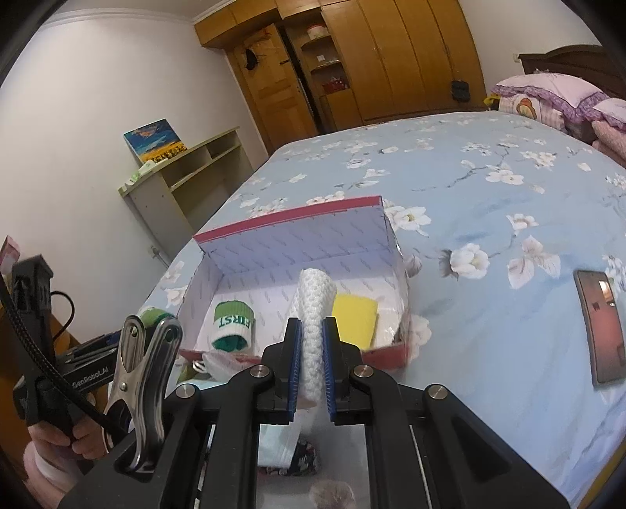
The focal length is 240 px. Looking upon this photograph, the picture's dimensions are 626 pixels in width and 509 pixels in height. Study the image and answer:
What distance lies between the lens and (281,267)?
0.357 metres

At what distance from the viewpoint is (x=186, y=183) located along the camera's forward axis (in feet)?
5.523

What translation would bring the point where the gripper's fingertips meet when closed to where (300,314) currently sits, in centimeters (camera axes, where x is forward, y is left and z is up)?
(0.2, 0.9, 0.8)

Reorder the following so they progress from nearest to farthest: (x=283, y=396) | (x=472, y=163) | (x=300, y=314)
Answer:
(x=283, y=396)
(x=300, y=314)
(x=472, y=163)

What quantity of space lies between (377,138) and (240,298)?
2.701ft

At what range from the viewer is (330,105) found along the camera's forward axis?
2.442 m

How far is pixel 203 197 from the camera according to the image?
1907 mm

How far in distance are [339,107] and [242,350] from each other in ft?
9.644

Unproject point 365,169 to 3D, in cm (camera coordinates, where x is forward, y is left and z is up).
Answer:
(59.1, -13.6, 24.7)

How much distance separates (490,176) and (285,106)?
308.6cm

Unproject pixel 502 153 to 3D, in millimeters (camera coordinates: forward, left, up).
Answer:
(465, -528, 306)

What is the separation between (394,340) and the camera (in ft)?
0.582

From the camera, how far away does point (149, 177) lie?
1103 millimetres

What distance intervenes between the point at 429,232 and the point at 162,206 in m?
1.455

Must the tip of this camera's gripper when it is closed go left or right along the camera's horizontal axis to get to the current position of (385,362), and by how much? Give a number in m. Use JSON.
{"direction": "right", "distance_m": 0.063}

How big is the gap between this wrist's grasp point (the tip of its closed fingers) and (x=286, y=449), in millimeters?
95

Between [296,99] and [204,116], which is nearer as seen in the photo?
[204,116]

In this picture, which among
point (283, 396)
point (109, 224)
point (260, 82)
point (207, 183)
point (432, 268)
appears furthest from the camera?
point (260, 82)

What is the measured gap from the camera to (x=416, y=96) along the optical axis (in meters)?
2.028

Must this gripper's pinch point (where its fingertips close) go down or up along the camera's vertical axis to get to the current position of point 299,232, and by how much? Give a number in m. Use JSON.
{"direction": "up", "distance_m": 0.076}

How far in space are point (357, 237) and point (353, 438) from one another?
233mm

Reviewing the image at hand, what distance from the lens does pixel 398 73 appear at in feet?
6.221

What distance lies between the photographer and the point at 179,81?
1593mm

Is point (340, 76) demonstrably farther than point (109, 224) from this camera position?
Yes

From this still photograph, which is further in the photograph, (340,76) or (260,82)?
(260,82)

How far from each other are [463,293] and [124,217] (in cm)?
171.3

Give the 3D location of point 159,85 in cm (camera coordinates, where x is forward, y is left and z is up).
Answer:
(136.2, 137.2, 158.6)
